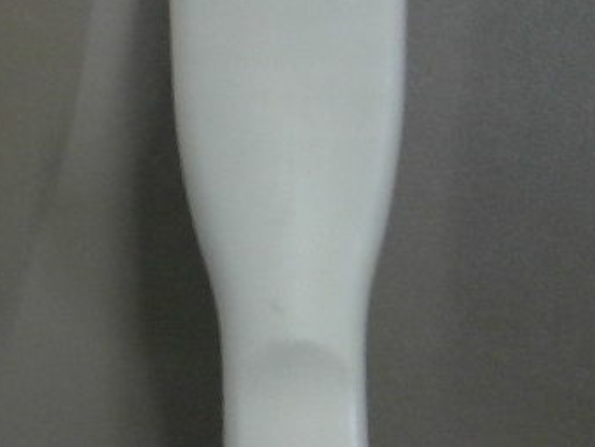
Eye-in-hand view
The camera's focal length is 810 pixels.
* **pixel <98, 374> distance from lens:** 25.0 cm
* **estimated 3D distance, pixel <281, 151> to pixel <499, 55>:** 12.5 cm
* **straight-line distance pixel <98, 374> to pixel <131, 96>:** 8.7 cm
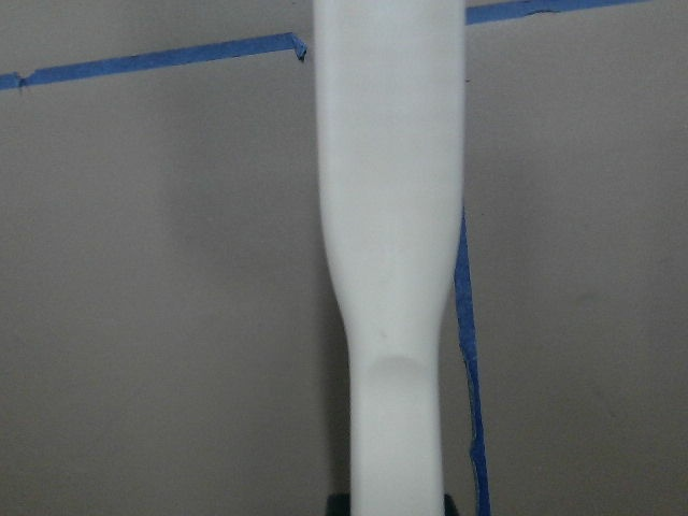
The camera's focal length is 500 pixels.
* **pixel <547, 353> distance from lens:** 29.8 cm
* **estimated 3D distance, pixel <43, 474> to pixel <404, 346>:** 33.3 cm
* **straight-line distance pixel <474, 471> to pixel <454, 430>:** 2.8 cm
